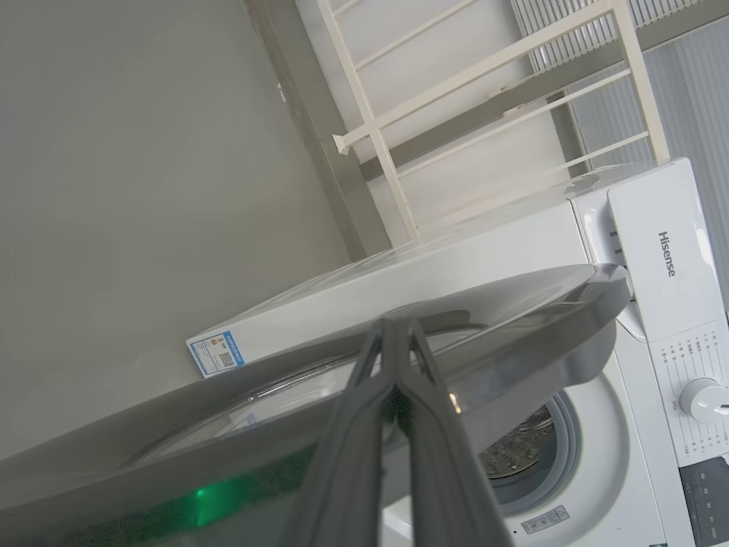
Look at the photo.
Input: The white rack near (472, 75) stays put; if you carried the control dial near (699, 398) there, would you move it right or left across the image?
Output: left
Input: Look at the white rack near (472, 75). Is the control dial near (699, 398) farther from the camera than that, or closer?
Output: closer
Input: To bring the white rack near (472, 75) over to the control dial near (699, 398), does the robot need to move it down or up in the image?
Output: down
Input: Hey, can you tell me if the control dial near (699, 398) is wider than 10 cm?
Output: no
